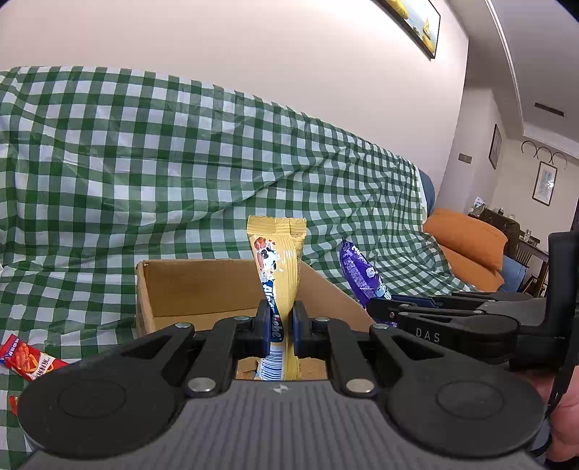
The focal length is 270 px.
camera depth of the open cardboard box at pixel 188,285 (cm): 39.1
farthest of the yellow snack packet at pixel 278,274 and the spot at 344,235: spot at 344,235
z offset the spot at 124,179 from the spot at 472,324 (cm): 35.7
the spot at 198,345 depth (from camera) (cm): 8.7
